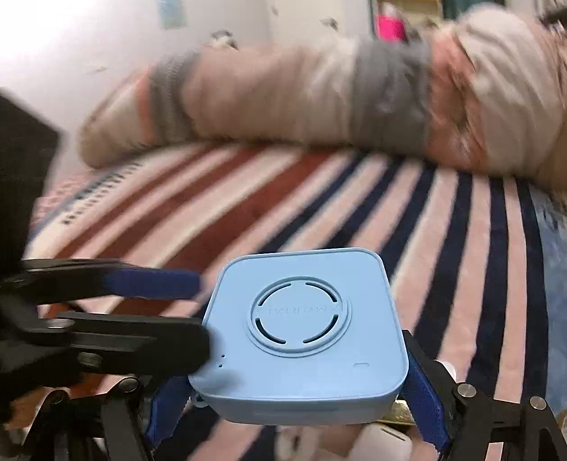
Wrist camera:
> Which of these two is further from the camera: the point at (159, 200), the point at (193, 143)?
a. the point at (193, 143)
b. the point at (159, 200)
a.
> Which of these two is further from the camera: the point at (232, 274), the point at (522, 336)?
a. the point at (232, 274)
b. the point at (522, 336)
b.
> Which of these two is further from the camera: the point at (392, 151), the point at (356, 394)?
a. the point at (392, 151)
b. the point at (356, 394)
a.
> The point at (222, 80) from the point at (159, 200), distance?
a. 309 mm
b. 148 mm
a.
